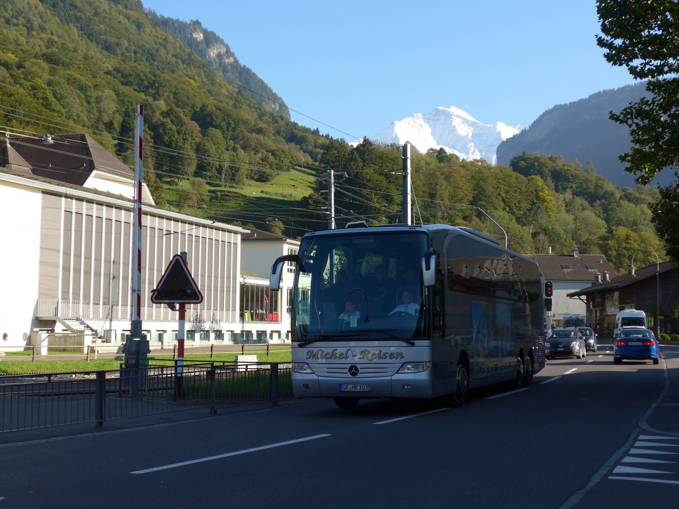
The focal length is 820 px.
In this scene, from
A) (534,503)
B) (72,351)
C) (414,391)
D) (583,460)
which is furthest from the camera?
(72,351)

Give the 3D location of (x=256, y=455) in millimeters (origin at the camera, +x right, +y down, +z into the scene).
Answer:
(-1007, 2445, 9930)

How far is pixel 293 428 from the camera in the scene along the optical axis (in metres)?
13.0

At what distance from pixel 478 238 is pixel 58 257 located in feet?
144

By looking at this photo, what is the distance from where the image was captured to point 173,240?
6906 cm

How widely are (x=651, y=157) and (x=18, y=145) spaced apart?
67746mm

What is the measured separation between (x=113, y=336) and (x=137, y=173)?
39900 millimetres

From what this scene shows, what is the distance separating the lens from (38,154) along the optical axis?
3014 inches

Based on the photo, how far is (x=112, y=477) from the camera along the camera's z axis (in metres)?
8.51

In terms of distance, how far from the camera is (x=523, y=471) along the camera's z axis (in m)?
8.83

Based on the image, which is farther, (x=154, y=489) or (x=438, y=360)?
(x=438, y=360)

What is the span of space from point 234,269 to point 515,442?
67.8 metres

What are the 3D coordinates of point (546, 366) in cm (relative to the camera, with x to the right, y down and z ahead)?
(902, 488, 3553)

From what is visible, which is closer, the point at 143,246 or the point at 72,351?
the point at 72,351

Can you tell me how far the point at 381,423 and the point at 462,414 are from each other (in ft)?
7.22

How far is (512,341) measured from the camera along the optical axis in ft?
71.7

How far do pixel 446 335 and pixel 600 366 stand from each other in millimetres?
21643

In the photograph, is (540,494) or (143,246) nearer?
(540,494)

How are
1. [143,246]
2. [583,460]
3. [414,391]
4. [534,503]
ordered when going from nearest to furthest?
[534,503] < [583,460] < [414,391] < [143,246]

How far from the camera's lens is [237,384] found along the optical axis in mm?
17156

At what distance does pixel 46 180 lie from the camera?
187ft

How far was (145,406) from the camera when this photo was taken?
49.5 ft

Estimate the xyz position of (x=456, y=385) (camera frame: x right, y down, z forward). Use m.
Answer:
(2.36, 2.64, 16.44)
